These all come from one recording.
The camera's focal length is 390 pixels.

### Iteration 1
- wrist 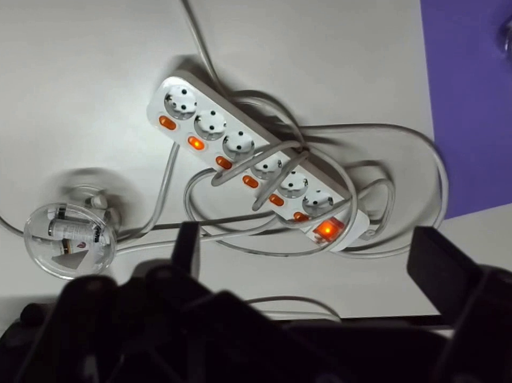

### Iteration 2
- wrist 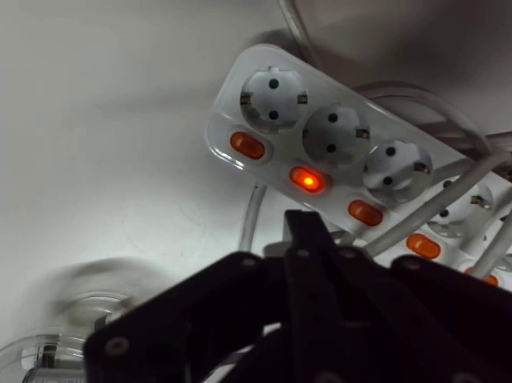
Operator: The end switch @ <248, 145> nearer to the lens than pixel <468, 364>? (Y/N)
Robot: N.
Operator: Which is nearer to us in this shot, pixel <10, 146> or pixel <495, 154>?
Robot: Pixel <495, 154>.
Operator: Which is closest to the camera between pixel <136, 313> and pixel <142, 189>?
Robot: Pixel <136, 313>.
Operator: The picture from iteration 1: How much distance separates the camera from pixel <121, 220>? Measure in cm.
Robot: About 57.0 cm.
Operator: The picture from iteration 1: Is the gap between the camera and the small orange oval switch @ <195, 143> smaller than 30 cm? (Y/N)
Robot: N.
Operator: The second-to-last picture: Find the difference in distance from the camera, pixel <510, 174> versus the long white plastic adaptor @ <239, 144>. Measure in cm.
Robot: About 7.6 cm.
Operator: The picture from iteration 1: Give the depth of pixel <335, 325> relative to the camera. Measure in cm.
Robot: About 9.8 cm.
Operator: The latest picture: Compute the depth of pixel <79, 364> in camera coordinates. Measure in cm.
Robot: About 7.6 cm.
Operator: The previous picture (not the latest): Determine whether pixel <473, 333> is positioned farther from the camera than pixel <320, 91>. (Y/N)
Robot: N.
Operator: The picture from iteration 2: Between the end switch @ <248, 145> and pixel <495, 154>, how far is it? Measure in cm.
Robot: About 14.1 cm.
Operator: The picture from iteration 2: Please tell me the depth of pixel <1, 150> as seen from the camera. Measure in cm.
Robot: About 27.8 cm.
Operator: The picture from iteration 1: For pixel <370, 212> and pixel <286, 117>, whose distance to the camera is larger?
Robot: Pixel <370, 212>.
